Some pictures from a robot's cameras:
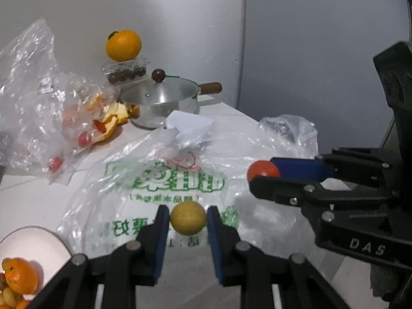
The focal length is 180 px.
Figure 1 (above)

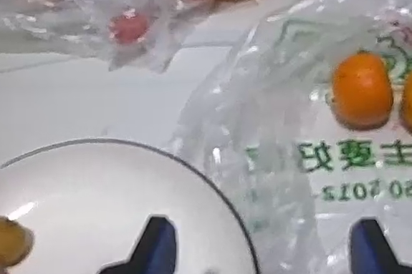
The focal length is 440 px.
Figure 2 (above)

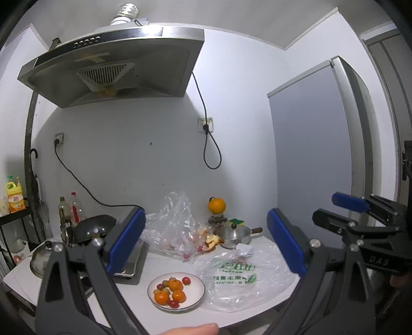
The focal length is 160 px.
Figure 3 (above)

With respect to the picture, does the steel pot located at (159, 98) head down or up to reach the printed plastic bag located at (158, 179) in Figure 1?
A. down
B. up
A.
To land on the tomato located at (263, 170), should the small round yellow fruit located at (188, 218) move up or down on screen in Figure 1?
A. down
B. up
B.
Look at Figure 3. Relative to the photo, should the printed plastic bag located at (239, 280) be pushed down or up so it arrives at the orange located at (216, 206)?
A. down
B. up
B.
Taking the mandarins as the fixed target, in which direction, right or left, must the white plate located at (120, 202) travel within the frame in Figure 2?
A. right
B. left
A.
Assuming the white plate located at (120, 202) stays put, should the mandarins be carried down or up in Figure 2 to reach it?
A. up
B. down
B.
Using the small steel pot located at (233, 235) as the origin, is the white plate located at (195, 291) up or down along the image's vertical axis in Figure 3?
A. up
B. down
B.
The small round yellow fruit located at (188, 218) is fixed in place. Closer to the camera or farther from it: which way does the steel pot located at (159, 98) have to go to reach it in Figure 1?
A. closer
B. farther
A.
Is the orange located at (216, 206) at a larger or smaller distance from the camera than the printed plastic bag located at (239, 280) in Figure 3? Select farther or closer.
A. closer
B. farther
B.
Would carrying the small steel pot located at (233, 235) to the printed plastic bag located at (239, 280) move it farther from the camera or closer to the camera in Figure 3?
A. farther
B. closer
B.
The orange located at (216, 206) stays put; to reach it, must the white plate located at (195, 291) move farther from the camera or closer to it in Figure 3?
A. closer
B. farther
B.
